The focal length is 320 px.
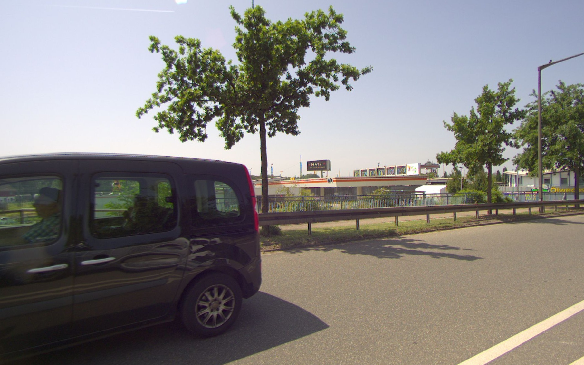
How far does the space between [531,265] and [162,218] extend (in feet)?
22.1

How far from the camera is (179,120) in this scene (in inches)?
330

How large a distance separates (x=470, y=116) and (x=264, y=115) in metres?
12.2

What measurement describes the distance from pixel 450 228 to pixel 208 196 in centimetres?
1031

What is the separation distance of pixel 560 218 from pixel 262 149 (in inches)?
611

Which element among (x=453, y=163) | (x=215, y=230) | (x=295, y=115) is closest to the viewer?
(x=215, y=230)

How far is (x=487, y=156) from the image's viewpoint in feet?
50.9

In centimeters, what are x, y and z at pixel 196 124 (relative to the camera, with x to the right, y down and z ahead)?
(-271, -157, 907)

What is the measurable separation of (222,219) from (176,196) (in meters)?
1.11

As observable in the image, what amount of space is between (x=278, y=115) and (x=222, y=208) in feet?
20.4

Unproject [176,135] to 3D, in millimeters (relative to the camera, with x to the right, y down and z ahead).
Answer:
(-2970, -1154, 8169)

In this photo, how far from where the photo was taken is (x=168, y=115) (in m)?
9.58

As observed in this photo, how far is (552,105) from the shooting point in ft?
78.7

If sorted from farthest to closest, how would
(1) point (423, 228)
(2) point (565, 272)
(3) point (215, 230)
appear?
(1) point (423, 228) → (2) point (565, 272) → (3) point (215, 230)

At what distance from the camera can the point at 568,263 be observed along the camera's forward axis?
635 cm

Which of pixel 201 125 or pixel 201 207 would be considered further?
pixel 201 125

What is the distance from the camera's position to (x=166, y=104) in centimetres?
958

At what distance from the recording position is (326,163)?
38.1m

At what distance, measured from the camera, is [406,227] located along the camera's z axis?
10520 millimetres

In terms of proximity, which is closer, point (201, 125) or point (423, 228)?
point (201, 125)

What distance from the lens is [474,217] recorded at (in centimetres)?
1386

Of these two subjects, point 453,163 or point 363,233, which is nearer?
point 363,233

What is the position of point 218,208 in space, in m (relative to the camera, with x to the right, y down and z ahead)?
(-0.74, 0.25, 3.21)
